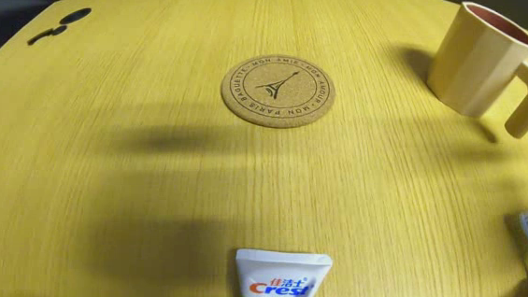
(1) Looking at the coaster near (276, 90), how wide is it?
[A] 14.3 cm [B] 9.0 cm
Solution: B
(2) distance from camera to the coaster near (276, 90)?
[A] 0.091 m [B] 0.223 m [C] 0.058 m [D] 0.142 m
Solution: B
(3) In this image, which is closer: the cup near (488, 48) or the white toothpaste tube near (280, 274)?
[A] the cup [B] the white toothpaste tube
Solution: B
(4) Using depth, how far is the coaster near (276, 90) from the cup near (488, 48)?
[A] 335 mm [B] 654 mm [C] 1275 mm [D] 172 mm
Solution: D
